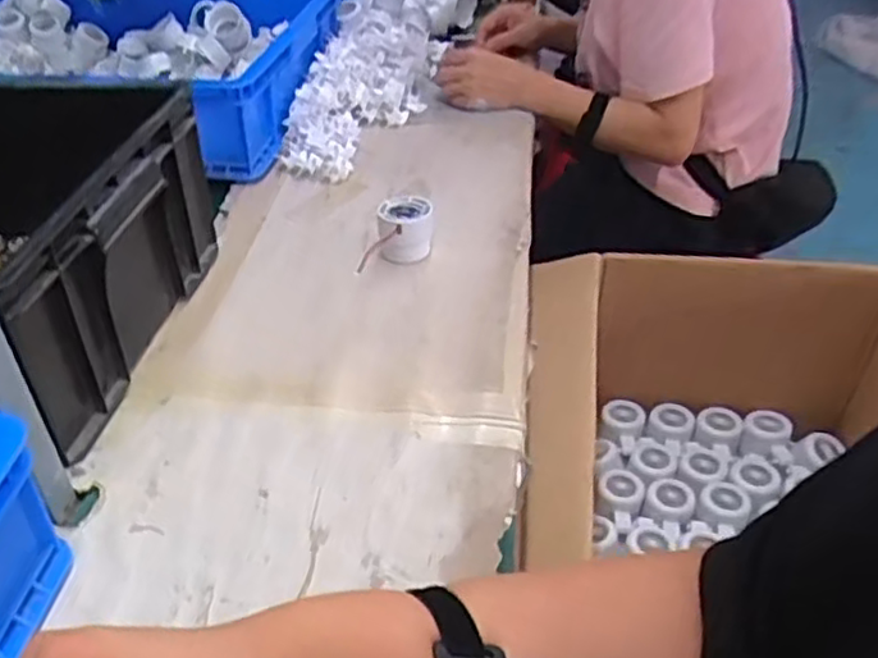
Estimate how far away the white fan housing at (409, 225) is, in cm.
79.4
